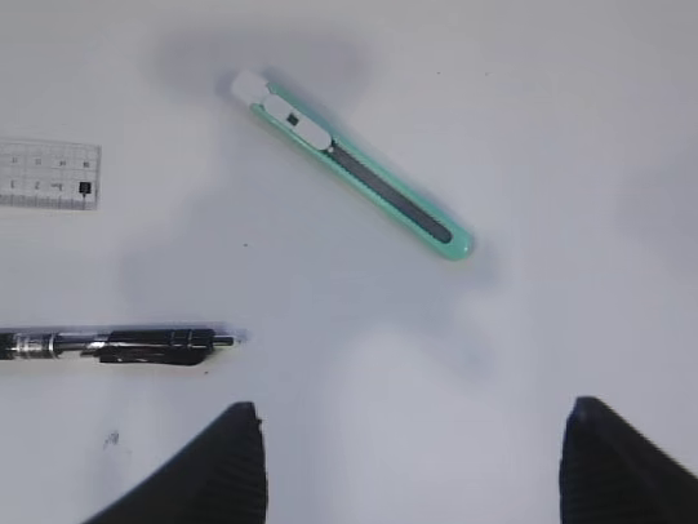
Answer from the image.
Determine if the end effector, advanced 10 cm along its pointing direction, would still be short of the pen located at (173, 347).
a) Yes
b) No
a)
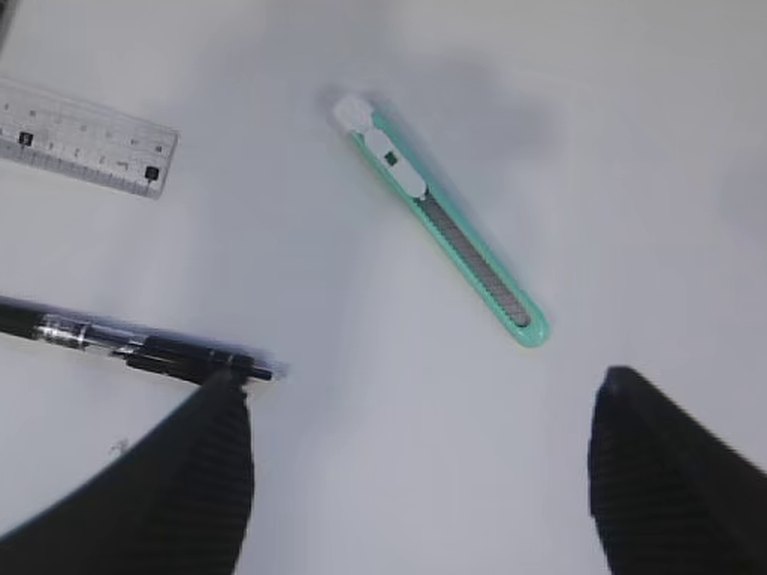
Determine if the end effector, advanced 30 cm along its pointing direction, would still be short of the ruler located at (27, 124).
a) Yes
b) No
b)
